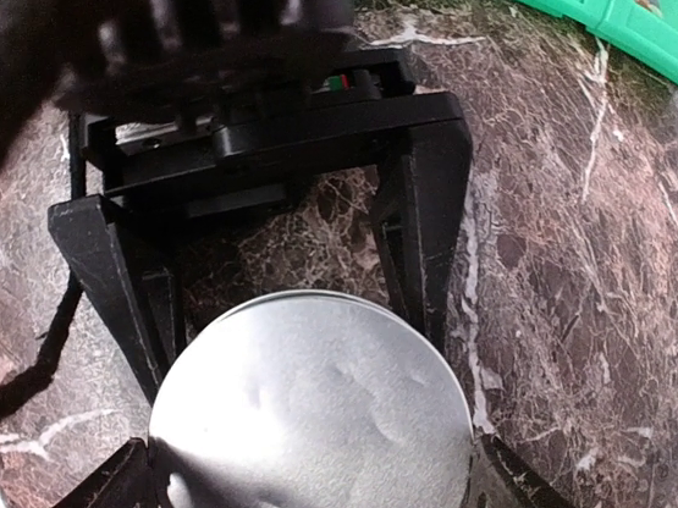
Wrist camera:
The distance from the camera to the spot at pixel (638,409) is 17.6 centimetres.
Depth-wise, of the spot at pixel (573,464) and the spot at pixel (134,337), the nearer is the spot at pixel (134,337).
The depth of the spot at pixel (585,502) is 16.2 centimetres.
In this image, the depth of the spot at pixel (156,325) is roughly 12.6 centimetres.
The distance separating the spot at pixel (638,409) and the spot at pixel (134,337) is roughly 23.7 centimetres.
From where the picture was taken, the spot at pixel (474,194) is about 18.8 centimetres away.
The z-distance from the camera to the spot at pixel (9,445) is 13.6 centimetres.
A straight line from the spot at pixel (585,502) to the spot at pixel (156,325) would be 21.5 centimetres long.
